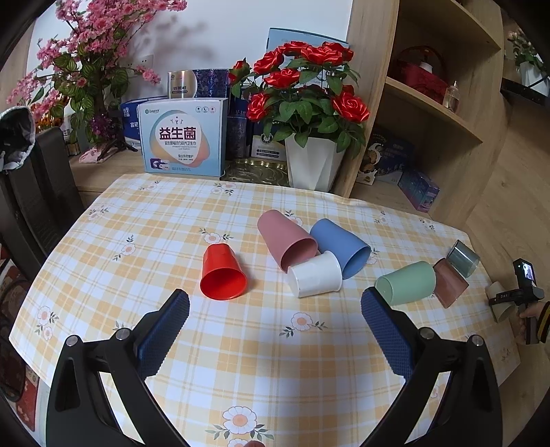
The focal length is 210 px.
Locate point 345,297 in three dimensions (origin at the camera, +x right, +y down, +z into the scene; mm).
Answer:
(120, 115, 323)

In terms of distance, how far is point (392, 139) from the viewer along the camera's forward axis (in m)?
0.673

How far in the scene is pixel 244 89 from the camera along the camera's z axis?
0.500 metres

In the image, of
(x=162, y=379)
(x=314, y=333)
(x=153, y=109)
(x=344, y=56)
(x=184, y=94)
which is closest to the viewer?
(x=162, y=379)

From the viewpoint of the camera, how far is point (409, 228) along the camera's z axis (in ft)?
1.693

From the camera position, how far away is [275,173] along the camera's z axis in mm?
680

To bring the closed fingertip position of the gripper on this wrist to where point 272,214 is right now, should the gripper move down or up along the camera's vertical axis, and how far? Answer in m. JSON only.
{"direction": "up", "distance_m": 0.060}

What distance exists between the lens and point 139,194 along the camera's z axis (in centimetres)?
45.8

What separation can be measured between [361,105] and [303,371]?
0.463 metres

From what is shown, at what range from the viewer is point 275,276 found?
0.340 m

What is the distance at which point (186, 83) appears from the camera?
20.31 inches

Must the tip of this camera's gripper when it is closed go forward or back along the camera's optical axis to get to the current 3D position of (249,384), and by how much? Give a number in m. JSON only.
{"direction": "forward", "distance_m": 0.073}

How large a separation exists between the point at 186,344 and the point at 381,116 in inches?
36.34

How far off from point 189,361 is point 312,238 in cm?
24.9

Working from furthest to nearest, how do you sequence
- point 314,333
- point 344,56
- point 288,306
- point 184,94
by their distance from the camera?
point 184,94 > point 344,56 > point 288,306 > point 314,333

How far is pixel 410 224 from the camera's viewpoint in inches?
21.07

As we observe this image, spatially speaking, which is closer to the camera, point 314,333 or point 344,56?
point 314,333

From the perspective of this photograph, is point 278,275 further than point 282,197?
No

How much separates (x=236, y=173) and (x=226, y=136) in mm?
137

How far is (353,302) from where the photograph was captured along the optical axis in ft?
1.040

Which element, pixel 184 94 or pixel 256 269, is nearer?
pixel 256 269

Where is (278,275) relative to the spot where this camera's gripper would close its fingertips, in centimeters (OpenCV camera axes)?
(0.9, 4.3, 21.1)

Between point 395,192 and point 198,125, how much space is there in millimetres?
752

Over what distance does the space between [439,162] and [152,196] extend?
955mm

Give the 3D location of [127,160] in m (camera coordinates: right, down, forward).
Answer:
(-0.588, -0.271, 0.667)

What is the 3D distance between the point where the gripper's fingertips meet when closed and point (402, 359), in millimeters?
89

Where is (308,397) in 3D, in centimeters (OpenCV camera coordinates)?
(4.3, 20.8, 19.7)
